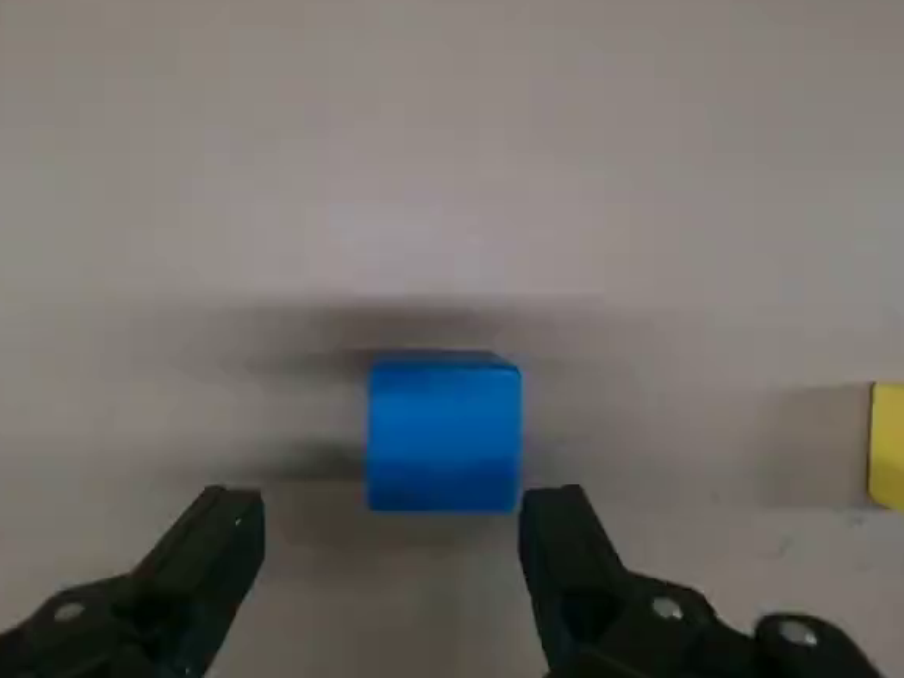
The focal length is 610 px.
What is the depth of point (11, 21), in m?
0.23
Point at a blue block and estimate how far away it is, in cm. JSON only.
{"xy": [442, 431], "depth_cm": 19.0}
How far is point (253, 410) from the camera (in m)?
0.24
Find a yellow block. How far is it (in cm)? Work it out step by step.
Location: (900, 447)
Endpoints: (896, 385), (896, 510)
Apparent span = 510 - 385 = 125 px
Real span ≈ 5.0 cm
Depth = focal length · real span / apparent span = 610 · 5.0 / 125 = 24.4 cm
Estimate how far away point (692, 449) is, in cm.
24.9
